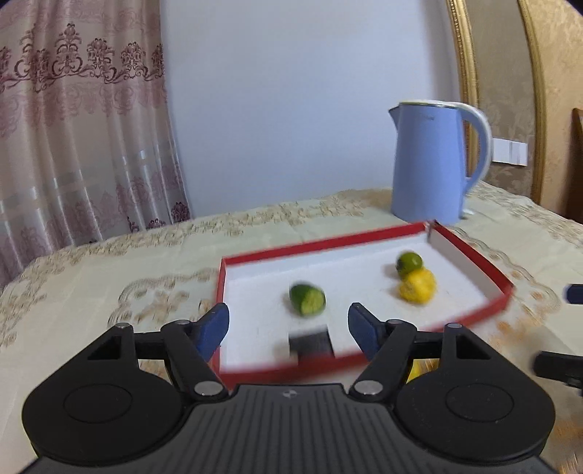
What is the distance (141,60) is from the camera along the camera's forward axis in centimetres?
88.1

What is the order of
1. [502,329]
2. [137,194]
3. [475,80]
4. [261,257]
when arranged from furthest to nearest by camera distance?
1. [137,194]
2. [475,80]
3. [261,257]
4. [502,329]

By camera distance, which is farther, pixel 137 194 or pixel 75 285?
pixel 137 194

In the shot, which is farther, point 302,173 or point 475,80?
point 302,173

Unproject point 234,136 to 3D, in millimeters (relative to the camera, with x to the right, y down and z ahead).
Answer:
(-242, -467, 1121)

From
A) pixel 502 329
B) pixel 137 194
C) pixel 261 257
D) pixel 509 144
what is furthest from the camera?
pixel 137 194

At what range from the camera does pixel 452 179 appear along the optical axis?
435mm

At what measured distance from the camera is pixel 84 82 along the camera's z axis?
624 mm

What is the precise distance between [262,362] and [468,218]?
49.0 centimetres

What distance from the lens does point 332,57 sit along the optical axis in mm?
875

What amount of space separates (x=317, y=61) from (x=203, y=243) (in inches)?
34.24

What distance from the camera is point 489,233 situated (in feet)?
1.340

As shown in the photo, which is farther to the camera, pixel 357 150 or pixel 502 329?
pixel 357 150

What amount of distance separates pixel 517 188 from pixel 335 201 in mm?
825

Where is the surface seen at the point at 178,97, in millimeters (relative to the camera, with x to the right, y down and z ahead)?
(-521, -682, 1072)

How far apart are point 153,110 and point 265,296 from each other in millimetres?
1169

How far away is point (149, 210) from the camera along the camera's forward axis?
1.114 m

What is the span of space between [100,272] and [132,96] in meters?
0.889

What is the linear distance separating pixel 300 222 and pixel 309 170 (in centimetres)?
66.1

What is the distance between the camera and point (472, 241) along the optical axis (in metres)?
0.394

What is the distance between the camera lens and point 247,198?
4.074 ft

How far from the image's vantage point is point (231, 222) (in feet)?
1.837

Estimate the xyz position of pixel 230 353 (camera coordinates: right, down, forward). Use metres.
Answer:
(-0.058, 0.108, 0.247)
